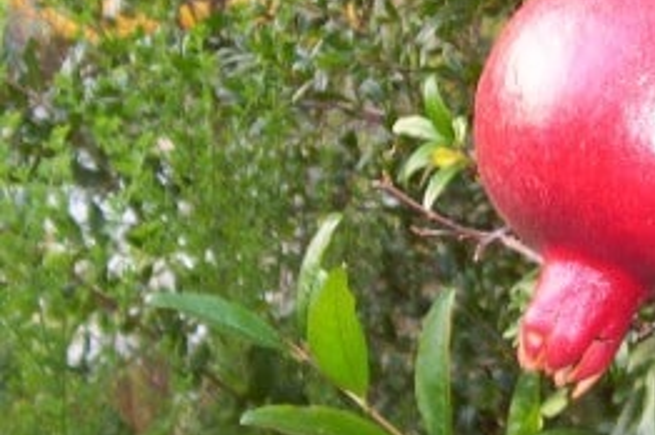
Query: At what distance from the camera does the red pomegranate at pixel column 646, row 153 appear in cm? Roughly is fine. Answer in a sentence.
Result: Measured from the camera, the red pomegranate at pixel column 646, row 153 is 39cm away.
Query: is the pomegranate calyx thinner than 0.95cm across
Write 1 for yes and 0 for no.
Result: 0
